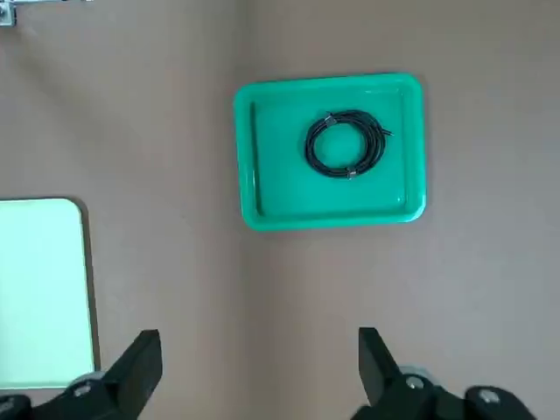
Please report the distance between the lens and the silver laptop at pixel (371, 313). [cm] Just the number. not in this picture
what depth is the green tray at pixel (263, 206) at
[cm] Just the number. 64.3
